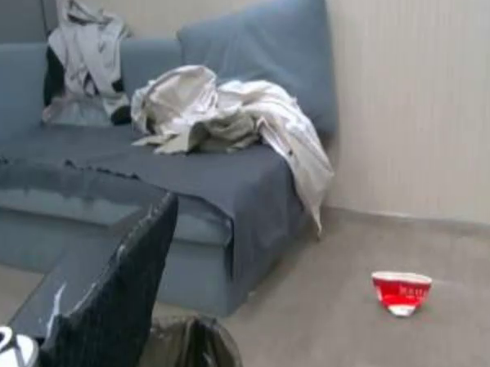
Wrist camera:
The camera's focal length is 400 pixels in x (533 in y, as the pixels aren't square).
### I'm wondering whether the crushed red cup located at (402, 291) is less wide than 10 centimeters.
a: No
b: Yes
a

